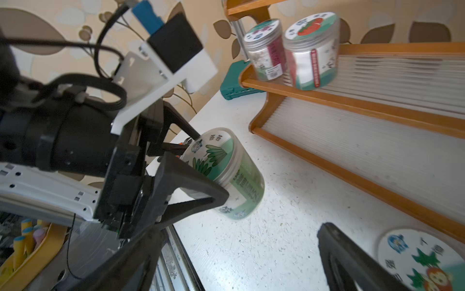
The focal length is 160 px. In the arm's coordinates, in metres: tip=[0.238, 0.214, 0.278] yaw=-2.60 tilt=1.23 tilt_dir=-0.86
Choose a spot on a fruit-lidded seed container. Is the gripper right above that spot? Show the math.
Fruit-lidded seed container: at (264, 37)
Spot straight below the gripper: (304, 276)
Offset right in the picture ~ 0.044 m, after correcting for the viewing angle (in raw pixels, the point is left of the landing spot)
Offset up in the picture ~ 0.320 m
Picture right, in the arm's axes = (cos(yaw), sin(yaw)) = (cos(-2.60), sin(-2.60)) = (-0.857, -0.516)
Picture up, in the arm's axes = (-sin(yaw), cos(yaw)) = (0.516, -0.857)
Move = offset right * picture right + offset up * picture up = 0.044 * (-0.857, -0.516) + 0.320 * (0.516, -0.857) = (0.127, -0.297) m
New position = tip + move = (0.238, 0.214) + (0.127, -0.297) = (0.365, -0.083) m
Length of the move = sqrt(0.127**2 + (-0.297)**2) = 0.323 m
Lined up (within 0.02 m)? 0.323 >= 0.02, so no
